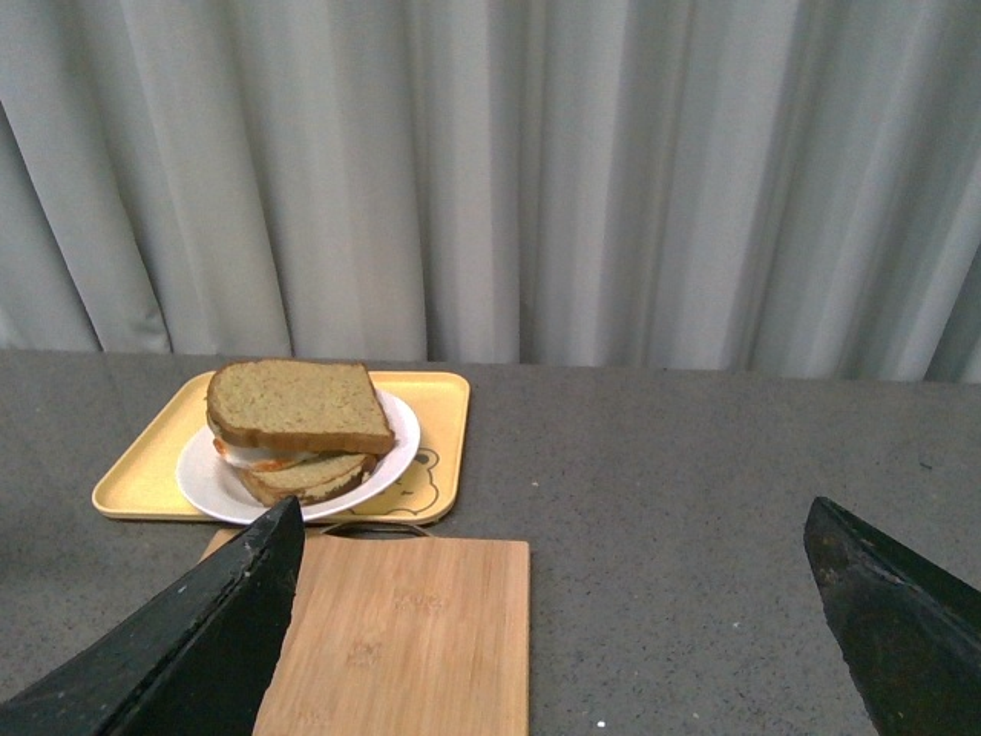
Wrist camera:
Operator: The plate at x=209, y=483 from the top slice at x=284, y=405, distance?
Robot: In the real scene, the plate at x=209, y=483 and the top slice at x=284, y=405 are separated by 0.088 m, point to point.
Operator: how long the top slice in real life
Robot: The maximum extent of the top slice is roughly 0.137 m.
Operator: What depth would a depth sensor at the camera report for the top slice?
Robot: In camera coordinates, the top slice has a depth of 0.496 m.
